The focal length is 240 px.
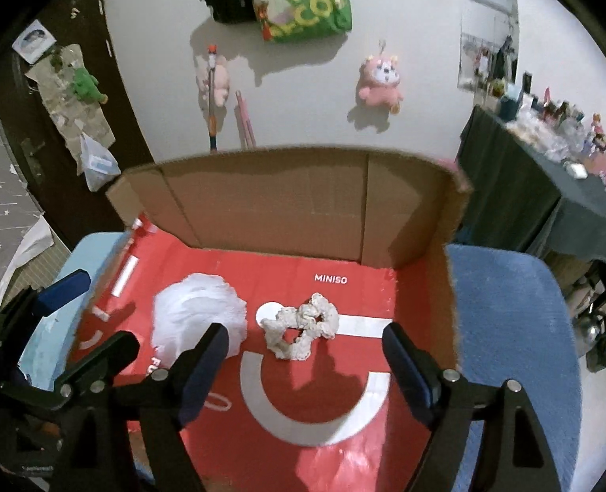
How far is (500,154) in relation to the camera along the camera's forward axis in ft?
1.94

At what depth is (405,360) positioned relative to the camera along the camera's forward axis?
0.259ft

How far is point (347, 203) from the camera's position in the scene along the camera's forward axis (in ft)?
0.69

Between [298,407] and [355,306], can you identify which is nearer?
[298,407]

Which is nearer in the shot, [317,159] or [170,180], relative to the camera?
[317,159]

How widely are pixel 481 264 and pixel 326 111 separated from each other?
3.198ft

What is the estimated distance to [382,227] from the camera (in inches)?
8.65

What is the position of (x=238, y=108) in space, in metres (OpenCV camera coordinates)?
(-0.318, -0.683, 1.035)

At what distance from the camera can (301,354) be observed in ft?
0.66

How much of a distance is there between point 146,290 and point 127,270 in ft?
0.13

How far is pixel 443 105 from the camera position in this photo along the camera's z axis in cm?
80.1

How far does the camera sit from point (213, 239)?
29.8 cm

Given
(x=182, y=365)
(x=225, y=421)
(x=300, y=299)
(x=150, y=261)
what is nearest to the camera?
(x=182, y=365)

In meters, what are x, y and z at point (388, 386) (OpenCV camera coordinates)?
(0.076, 0.123, 0.179)

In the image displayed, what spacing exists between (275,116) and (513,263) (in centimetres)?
111.2

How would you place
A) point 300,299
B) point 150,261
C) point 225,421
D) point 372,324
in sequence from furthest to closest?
point 150,261, point 300,299, point 372,324, point 225,421

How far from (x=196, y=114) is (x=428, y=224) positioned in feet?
4.32

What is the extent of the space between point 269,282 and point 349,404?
0.15m

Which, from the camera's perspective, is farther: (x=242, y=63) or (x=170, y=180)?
(x=242, y=63)

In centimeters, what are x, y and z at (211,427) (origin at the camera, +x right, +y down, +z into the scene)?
(-8.4, 16.3, 16.3)

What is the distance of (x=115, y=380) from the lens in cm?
18.5

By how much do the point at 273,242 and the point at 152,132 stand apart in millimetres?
1493

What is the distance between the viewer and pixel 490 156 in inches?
26.21
